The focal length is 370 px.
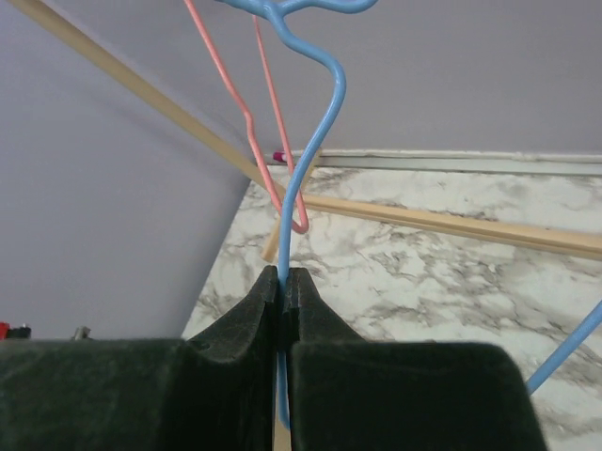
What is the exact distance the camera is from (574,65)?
384 millimetres

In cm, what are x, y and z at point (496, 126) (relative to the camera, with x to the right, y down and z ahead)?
(27.4, -14.3, 52.0)

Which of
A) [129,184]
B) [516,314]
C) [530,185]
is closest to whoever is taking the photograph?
[516,314]

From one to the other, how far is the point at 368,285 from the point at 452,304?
139mm

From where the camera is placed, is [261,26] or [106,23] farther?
[106,23]

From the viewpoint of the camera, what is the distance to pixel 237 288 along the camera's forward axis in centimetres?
79.1

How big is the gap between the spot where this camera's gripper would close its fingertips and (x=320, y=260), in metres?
0.541

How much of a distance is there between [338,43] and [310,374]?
0.529 m

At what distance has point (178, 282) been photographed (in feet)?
2.821

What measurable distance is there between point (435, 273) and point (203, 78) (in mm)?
558

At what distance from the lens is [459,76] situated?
1.515 ft

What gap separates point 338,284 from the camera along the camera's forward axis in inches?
25.21

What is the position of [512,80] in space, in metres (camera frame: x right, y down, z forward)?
(0.248, -0.174, 0.434)

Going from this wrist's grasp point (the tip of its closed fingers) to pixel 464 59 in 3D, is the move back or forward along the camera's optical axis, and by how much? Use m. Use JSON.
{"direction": "forward", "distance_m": 0.286}

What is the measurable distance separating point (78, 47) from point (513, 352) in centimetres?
66.4

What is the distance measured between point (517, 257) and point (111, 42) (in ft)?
2.617

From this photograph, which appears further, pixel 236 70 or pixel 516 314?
pixel 236 70

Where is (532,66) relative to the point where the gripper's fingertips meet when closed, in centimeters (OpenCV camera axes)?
(26.1, -19.6, 25.5)

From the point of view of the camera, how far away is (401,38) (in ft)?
1.450

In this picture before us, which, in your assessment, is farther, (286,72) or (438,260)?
(286,72)

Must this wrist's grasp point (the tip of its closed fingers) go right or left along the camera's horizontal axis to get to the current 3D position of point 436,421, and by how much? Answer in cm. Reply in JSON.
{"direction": "right", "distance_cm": 1.8}

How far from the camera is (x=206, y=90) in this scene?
2.498ft

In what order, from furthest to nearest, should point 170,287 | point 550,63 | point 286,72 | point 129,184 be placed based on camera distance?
point 170,287 → point 129,184 → point 286,72 → point 550,63

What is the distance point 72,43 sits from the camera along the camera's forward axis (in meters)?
0.462

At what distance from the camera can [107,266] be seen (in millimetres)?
746

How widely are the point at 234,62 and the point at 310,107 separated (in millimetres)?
152

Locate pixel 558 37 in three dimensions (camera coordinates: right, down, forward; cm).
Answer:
(25.3, -18.9, 36.3)
